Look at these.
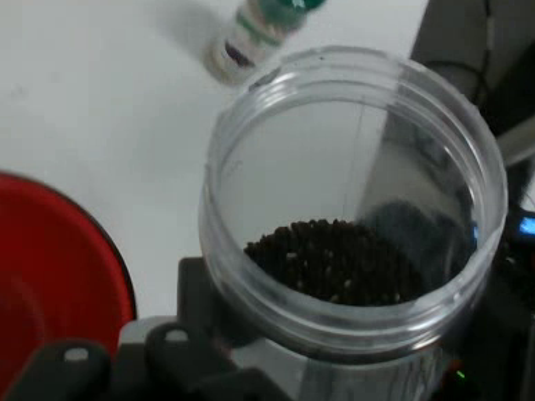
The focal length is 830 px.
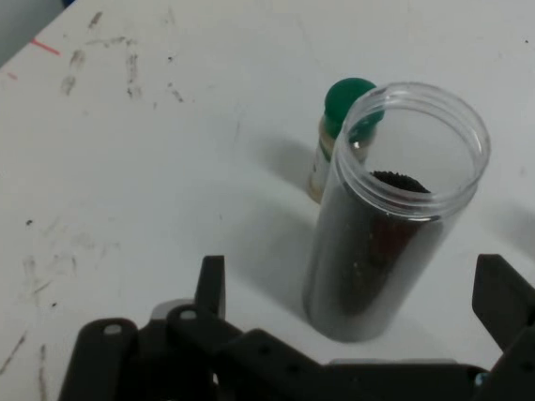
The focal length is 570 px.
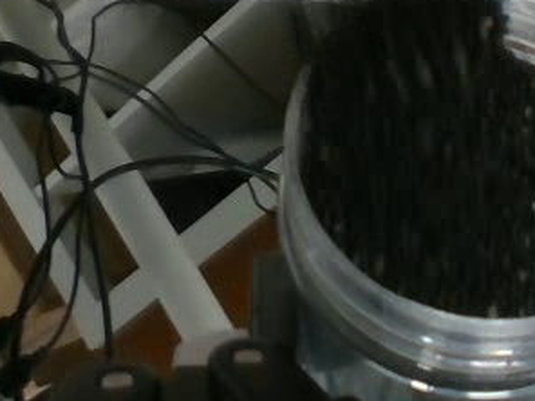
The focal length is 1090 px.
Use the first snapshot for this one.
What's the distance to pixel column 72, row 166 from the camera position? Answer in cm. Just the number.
48.2
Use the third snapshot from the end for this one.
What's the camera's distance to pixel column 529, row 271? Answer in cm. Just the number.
85.7
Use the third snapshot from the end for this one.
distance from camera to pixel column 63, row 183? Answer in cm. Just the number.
47.7
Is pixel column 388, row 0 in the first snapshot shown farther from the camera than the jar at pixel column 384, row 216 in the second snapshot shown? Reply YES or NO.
YES.
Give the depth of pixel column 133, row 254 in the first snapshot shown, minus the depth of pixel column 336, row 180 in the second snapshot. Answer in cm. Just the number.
22.8
